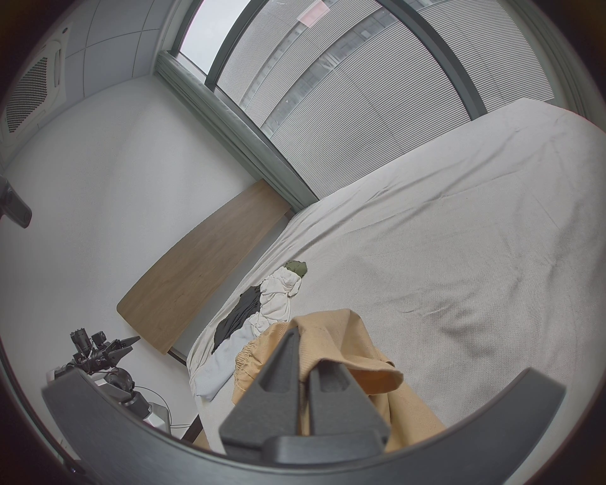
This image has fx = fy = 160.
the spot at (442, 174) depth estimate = 40 cm
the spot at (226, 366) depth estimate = 40 cm
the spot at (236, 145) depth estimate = 127 cm
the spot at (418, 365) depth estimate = 15 cm
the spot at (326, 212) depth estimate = 96 cm
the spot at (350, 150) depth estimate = 109 cm
